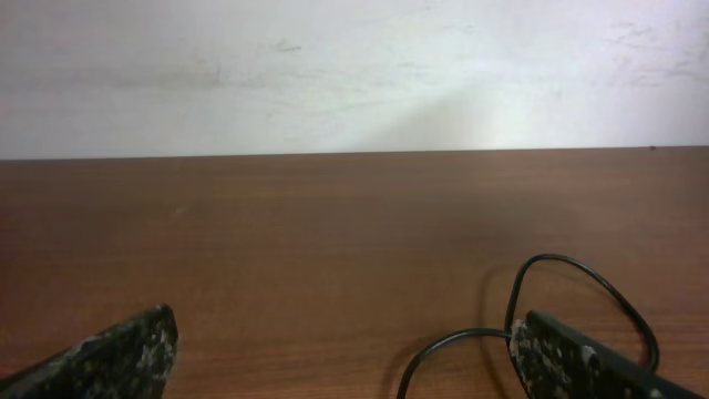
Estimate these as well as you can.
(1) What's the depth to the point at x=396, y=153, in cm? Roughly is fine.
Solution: around 63 cm
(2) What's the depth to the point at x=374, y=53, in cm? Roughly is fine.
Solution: around 55 cm
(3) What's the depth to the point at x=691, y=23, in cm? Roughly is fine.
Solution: around 56 cm
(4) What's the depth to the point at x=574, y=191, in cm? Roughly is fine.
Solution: around 52 cm
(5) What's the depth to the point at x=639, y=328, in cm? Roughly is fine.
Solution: around 30 cm
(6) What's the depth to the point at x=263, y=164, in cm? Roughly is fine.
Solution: around 58 cm
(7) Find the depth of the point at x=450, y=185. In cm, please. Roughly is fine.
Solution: around 53 cm
